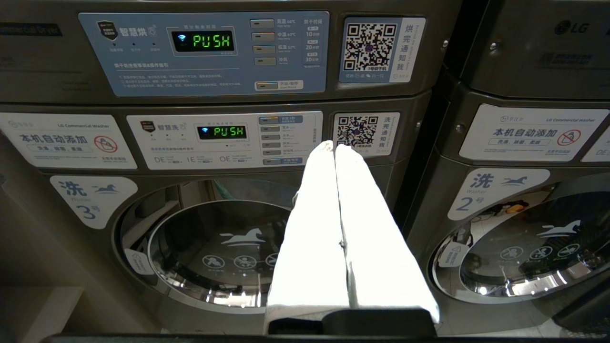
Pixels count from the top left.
Input: gripper aperture needed for the QR label at 369,38?
(1) 1.6 inches
(2) 2.5 inches
(3) 4.0 inches
Output: (2)
Input: Estimate how far from the lens the dryer at 181,99 is.
(1) 28.5 inches
(2) 16.9 inches
Output: (2)
Input: What is the distance between the camera and the instruction sticker at 515,134?
(1) 20.1 inches
(2) 12.8 inches
(3) 8.2 inches
(4) 31.5 inches
Output: (1)
